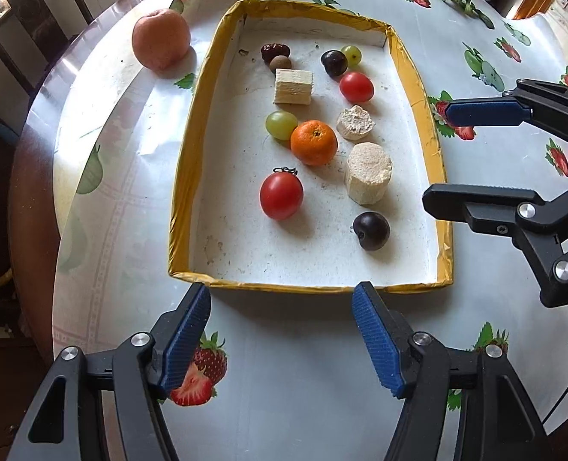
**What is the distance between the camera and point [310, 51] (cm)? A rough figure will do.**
24 centimetres.

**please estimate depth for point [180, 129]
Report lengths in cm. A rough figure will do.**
Its depth is about 21 centimetres.

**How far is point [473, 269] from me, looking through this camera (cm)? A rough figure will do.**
Looks like 19 centimetres.

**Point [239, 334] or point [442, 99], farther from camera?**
Looks like point [442, 99].

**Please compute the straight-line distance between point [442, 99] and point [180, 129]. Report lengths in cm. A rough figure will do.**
Looks like 29 centimetres.

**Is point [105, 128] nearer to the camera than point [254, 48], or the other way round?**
Point [105, 128], I think.

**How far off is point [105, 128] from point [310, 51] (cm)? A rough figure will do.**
It's about 23 centimetres.

